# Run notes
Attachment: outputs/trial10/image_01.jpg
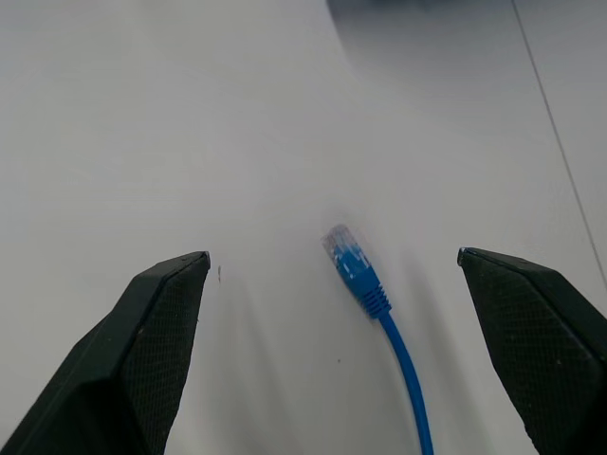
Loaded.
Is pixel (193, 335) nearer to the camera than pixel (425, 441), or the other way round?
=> Pixel (193, 335)
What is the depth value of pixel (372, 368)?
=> 16 centimeters
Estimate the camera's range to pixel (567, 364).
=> 6 centimeters
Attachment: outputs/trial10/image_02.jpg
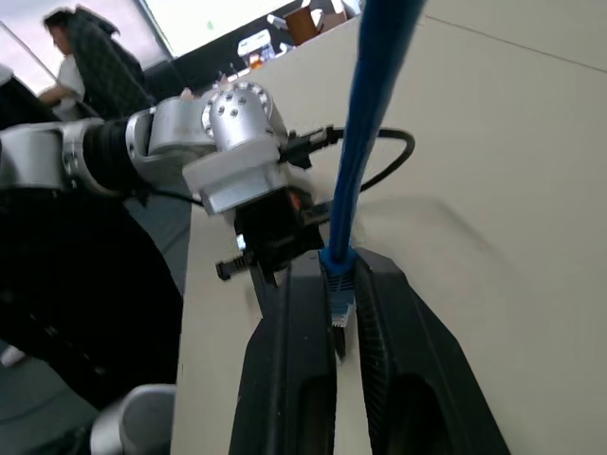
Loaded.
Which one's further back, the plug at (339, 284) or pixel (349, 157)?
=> The plug at (339, 284)
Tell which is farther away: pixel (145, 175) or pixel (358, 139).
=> Pixel (145, 175)
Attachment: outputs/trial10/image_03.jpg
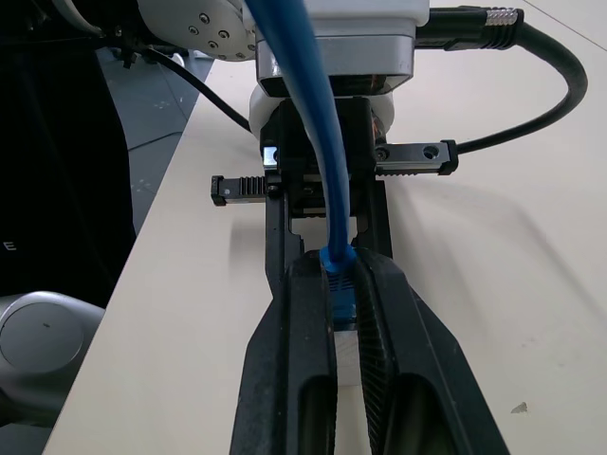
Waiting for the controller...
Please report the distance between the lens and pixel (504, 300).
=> 16 centimeters
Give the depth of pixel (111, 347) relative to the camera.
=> 16 centimeters
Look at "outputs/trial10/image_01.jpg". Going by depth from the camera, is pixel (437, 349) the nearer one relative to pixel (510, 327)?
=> No
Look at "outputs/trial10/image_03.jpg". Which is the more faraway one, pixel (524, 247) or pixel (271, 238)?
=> Pixel (524, 247)
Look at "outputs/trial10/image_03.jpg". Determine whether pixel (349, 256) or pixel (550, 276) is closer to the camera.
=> Pixel (349, 256)
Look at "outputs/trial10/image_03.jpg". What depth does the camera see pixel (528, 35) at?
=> 11 centimeters
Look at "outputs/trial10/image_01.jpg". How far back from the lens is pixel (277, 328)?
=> 16 centimeters
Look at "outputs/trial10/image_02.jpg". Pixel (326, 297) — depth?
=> 7 centimeters
